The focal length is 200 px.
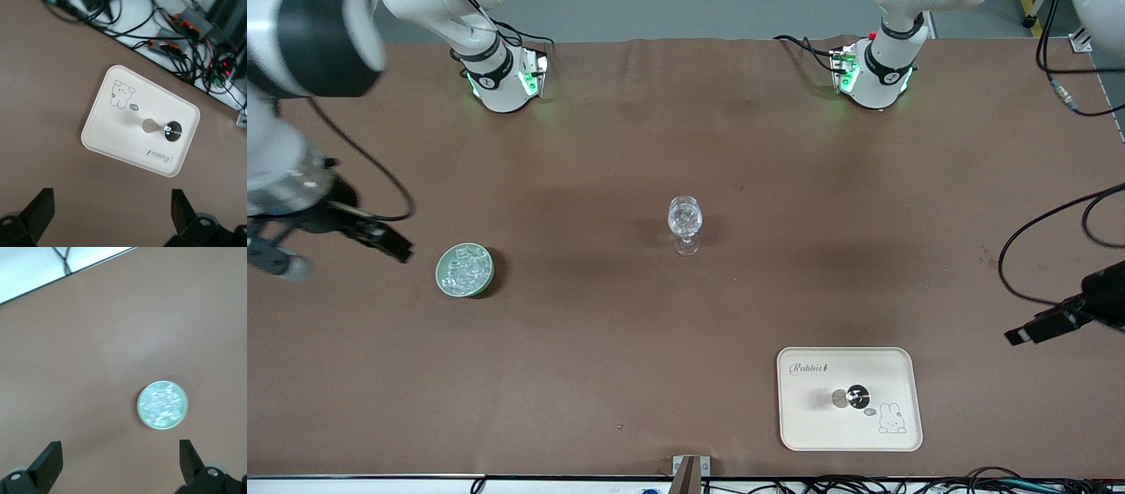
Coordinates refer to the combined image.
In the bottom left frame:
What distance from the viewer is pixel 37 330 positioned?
1.929ft

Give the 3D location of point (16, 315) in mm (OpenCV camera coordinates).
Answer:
(-306, -158, 587)

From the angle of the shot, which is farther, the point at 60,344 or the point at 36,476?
the point at 60,344

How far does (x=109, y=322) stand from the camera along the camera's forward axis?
587 millimetres

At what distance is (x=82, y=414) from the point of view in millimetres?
595

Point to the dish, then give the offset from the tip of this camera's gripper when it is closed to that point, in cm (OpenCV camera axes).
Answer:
[143, 420], offset (5.8, 7.6, 38.2)

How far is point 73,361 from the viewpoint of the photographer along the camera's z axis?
23.25 inches

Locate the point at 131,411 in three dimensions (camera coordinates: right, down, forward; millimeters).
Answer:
(24, 122, 595)

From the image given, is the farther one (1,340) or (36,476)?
(1,340)

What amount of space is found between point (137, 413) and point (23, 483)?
508 millimetres

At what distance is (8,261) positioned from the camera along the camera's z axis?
0.53 metres

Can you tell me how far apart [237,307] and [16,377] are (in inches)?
27.20

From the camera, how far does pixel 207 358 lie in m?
0.59

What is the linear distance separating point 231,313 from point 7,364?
68.2 cm

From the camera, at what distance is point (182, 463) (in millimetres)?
136

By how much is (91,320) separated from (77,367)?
14.3 cm

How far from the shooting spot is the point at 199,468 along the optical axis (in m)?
0.11
